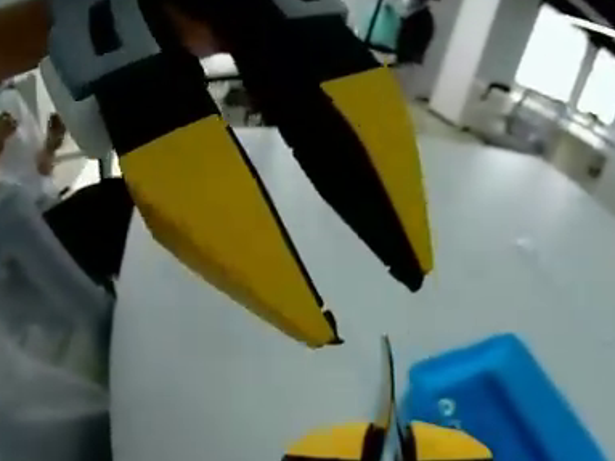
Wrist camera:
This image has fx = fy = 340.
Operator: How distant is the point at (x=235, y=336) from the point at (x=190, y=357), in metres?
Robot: 0.048m
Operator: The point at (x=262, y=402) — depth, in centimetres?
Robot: 25.0cm
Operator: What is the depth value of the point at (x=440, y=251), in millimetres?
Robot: 441mm
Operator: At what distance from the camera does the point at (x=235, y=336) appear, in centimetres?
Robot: 30.1cm
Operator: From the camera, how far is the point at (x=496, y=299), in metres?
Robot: 0.371m
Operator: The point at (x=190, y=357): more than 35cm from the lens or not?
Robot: no
